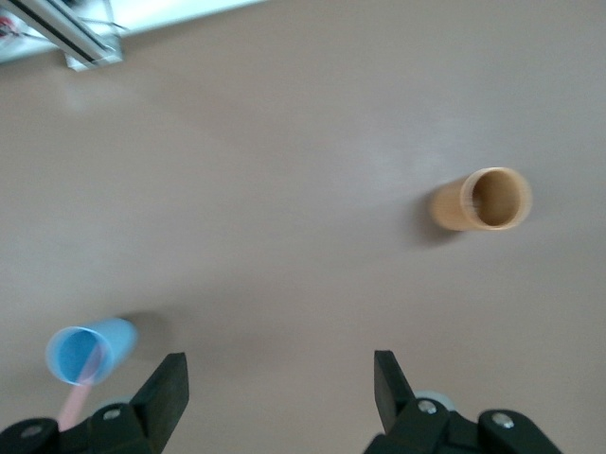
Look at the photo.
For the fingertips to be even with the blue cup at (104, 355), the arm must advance 31.5 centimeters.
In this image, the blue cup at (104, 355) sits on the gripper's left.
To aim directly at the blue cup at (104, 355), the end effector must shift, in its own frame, down.
